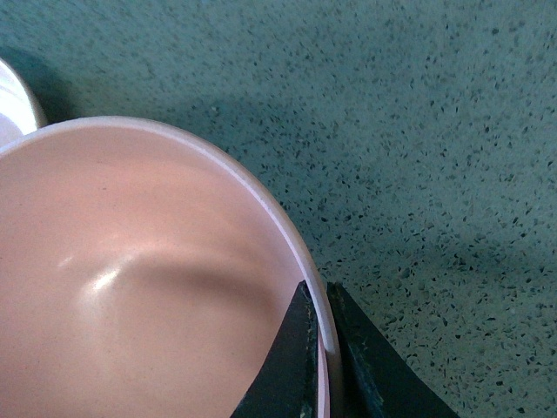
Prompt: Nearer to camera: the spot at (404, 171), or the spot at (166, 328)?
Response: The spot at (166, 328) is in front.

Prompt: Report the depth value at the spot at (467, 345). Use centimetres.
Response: Looks like 14.0 cm.

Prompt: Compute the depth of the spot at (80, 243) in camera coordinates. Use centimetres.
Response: Roughly 13.3 cm.

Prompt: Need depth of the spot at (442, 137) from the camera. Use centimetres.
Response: Depth: 15.9 cm.

